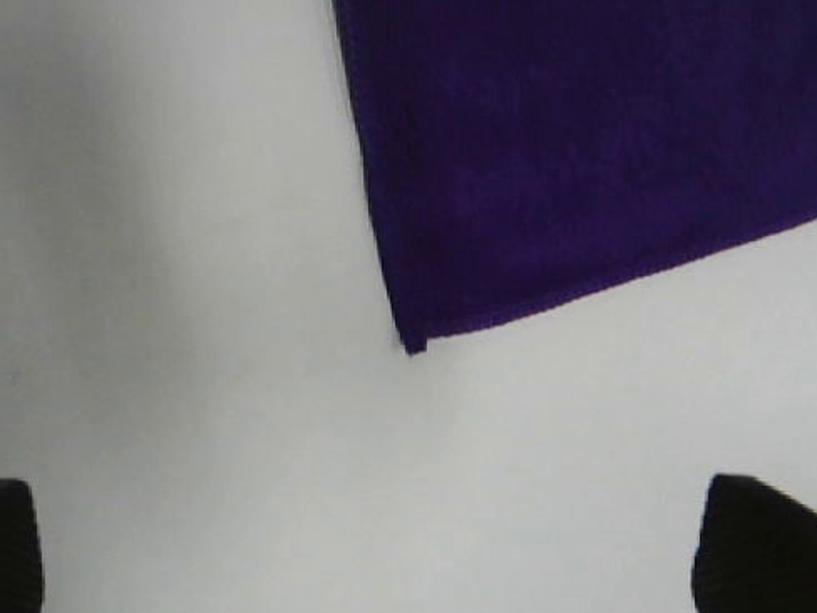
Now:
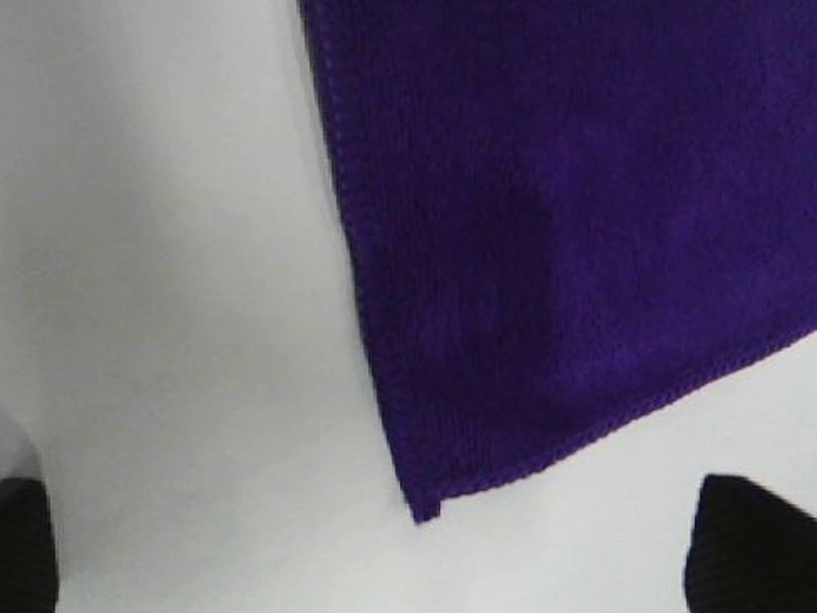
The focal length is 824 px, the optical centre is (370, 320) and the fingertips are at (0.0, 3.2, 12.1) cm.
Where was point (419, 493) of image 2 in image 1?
[410, 330]
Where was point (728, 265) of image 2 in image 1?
[648, 186]
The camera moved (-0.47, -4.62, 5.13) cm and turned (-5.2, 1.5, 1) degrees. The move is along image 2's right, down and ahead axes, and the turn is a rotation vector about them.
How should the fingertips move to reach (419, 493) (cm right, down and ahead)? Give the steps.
In image 1: (410, 330)
Lens distortion: small
Without the rotation = (410, 330) rotated by (5.2, -1.5, -1) degrees = (388, 255)
Shift in y = 255 - 493 = -238 px
Pixels from centre = 255 - 320 = -65 px
Depth = (focal length * move down - pixels from centre * move ahead) / shift = (824 * (-4.62) - (-65) * 5.13) / (-238) = (-3806.88 - (-333.45)) / (-238) = -3473.43 / (-238) = 14.6 cm
Right of the camera = (x - centre x) * depth / focal length = (419 - 370) * 14.6 / 824 = 0.9 cm
Down from the camera = (y - centre y) * depth / focal length = (493 - 320) * 14.6 / 824 = 3.1 cm
From the fingertips = (right, down, depth) - fingertips = (0.9, 3.1, 14.6) - (0.0, 3.2, 12.1) = (0.9, -0.1, 2.5) cm
Between the fingers? no
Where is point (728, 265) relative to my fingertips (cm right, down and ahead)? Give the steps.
In image 1: (648, 186)
Lens distortion: small
Without the rotation = (648, 186) rotated by (5.2, -1.5, -1) degrees = (626, 105)
Shift in y = 105 - 265 = -160 px
Pixels from centre = 105 - 320 = -215 px
Depth = (focal length * move down - pixels from centre * move ahead) / shift = (824 * (-4.62) - (-215) * 5.13) / (-160) = (-3806.88 - (-1102.95)) / (-160) = -2703.93 / (-160) = 16.9 cm
Right of the camera = (x - centre x) * depth / focal length = (728 - 370) * 16.9 / 824 = 7.3 cm
Down from the camera = (y - centre y) * depth / focal length = (265 - 320) * 16.9 / 824 = -1.1 cm
From the fingertips = (right, down, depth) - fingertips = (7.3, -1.1, 16.9) - (0.0, 3.2, 12.1) = (7.3, -4.3, 4.8) cm
Between the fingers? no
